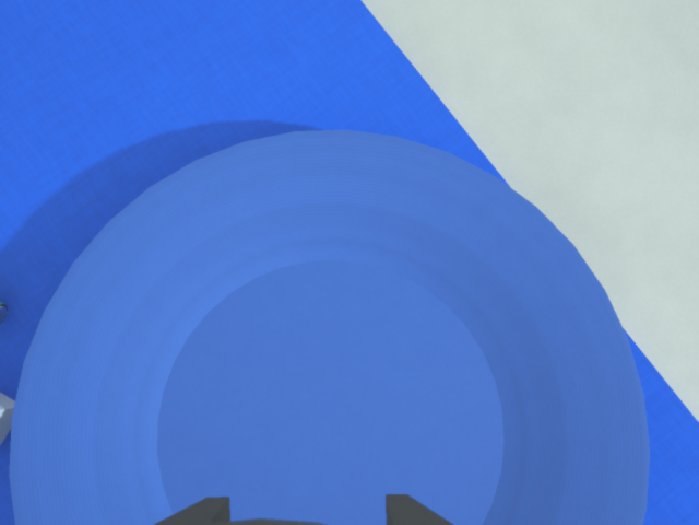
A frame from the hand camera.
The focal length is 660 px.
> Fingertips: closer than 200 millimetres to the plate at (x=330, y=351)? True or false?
true
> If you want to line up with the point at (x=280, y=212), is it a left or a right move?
left
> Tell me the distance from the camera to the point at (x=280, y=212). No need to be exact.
256 millimetres
